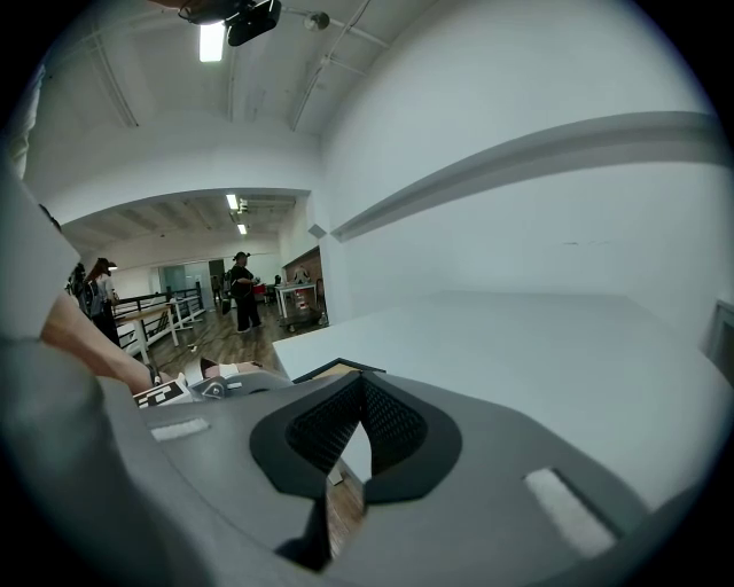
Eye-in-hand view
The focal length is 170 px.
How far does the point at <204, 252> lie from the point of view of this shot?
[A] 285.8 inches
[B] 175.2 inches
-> [B] 175.2 inches
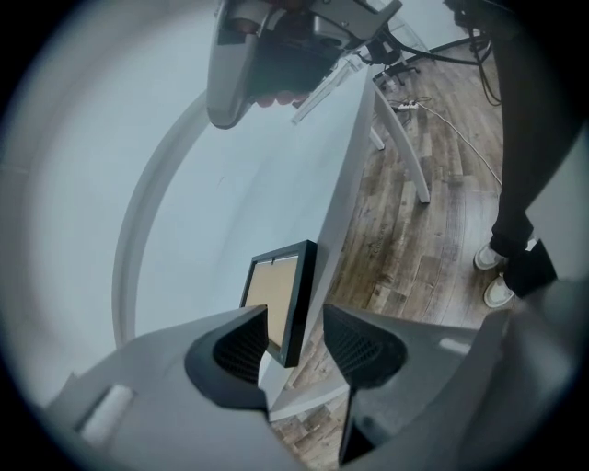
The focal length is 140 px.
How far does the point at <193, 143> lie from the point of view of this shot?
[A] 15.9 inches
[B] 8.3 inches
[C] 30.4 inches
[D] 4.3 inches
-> [C] 30.4 inches
